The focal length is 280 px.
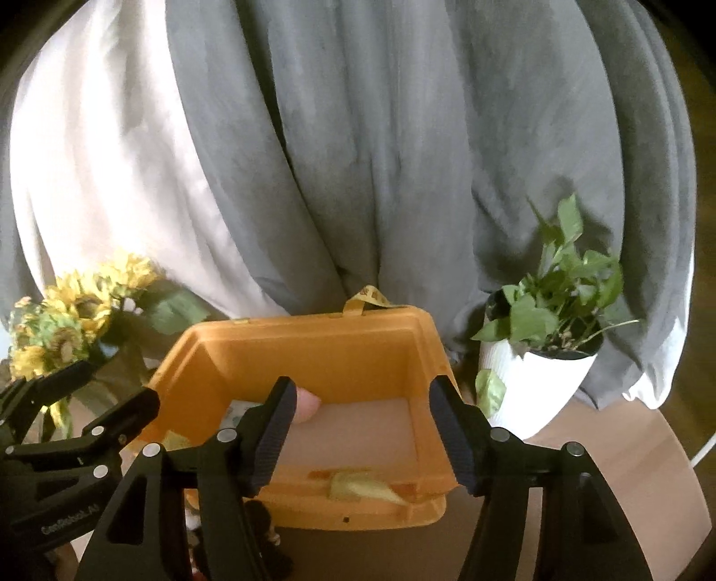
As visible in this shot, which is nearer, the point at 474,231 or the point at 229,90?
the point at 229,90

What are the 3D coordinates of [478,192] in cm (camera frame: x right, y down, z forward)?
(15.4, -15.3, 32.2)

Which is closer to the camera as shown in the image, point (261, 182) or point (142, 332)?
point (261, 182)

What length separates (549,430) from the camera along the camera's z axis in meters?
0.28

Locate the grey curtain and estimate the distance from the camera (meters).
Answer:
(358, 156), 0.266 meters

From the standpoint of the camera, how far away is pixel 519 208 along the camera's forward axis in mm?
283

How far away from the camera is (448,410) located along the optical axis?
89mm

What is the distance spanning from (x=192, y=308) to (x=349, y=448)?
0.871 feet

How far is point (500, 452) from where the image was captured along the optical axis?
0.06m

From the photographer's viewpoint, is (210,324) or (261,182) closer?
(261,182)

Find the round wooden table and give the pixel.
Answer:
(626,451)

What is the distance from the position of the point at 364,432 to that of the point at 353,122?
0.35 meters

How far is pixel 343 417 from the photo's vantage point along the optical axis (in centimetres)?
32.9

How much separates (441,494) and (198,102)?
0.44m

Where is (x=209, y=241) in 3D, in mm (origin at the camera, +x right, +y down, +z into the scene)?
(-212, -91, 333)

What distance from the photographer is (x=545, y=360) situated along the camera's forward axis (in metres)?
0.19

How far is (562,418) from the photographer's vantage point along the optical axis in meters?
0.28

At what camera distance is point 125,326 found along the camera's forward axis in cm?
25.1

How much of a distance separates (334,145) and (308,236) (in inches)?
4.15
